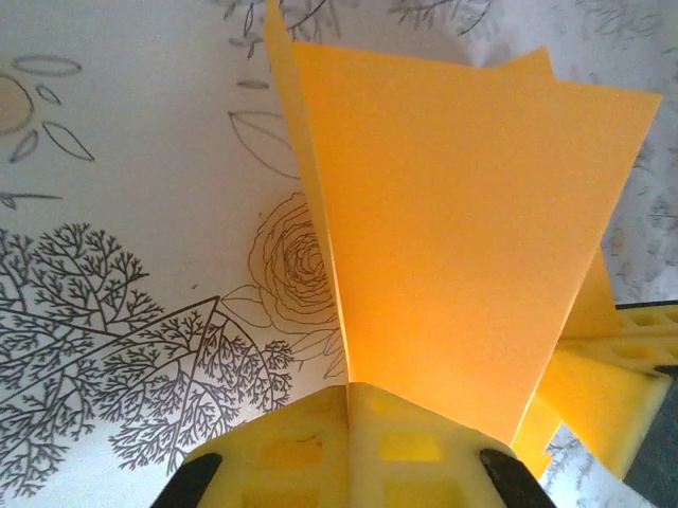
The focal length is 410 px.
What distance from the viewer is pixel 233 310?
0.355ft

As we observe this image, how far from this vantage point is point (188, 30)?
93 mm

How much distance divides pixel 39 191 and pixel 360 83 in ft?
0.258

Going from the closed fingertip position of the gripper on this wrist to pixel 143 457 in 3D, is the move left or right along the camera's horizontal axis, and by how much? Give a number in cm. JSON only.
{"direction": "left", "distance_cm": 5.2}

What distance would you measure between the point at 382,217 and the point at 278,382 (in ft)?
0.182

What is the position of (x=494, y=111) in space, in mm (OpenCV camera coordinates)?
(41, -39, 112)

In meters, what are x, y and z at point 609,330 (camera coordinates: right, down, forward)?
(0.089, 0.025, 0.136)

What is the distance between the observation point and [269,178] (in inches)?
4.24

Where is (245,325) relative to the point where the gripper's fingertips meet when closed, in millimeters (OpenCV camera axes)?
(-28, -15, 17)

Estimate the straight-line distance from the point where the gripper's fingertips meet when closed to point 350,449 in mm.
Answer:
30

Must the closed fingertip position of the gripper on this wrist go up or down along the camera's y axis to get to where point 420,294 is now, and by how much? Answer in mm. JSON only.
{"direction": "up", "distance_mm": 23}

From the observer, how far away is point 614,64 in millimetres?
176

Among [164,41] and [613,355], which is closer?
[164,41]

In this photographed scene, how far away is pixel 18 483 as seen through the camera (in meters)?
0.090

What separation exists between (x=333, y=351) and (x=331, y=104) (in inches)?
2.81

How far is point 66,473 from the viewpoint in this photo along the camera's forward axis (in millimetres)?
94

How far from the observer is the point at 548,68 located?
6.04 inches

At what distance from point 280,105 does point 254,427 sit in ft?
0.252

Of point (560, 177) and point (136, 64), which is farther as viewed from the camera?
point (560, 177)

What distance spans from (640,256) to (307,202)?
0.191 metres

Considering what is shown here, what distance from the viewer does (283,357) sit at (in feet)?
0.386

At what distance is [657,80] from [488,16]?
0.116 metres

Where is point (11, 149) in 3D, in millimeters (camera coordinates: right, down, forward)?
(-66, -21, 81)

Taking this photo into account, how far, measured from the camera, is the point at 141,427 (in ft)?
0.331

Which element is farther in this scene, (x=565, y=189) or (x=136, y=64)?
(x=565, y=189)
